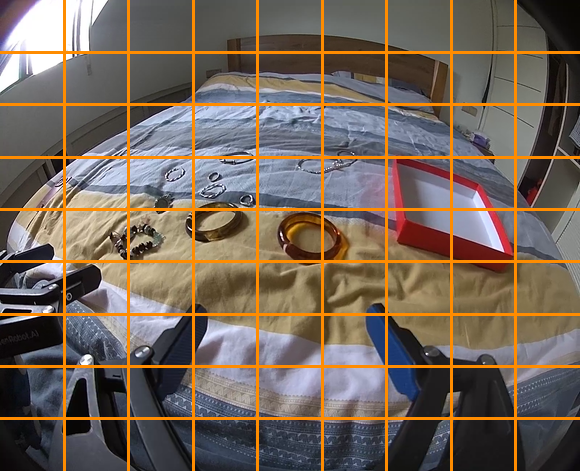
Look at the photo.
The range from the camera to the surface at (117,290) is 20.2 centimetres.
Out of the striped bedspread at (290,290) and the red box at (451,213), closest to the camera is the striped bedspread.
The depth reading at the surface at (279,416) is 12.9 centimetres.
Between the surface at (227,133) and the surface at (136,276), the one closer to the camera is the surface at (136,276).
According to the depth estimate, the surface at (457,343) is 16.2 centimetres from the camera.
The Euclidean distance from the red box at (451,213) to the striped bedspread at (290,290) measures 32.1 centimetres.
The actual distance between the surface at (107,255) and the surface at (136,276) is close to 8.7 centimetres.
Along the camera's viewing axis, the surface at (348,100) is 101.9 centimetres out.
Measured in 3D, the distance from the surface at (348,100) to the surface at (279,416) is 133.3 centimetres.
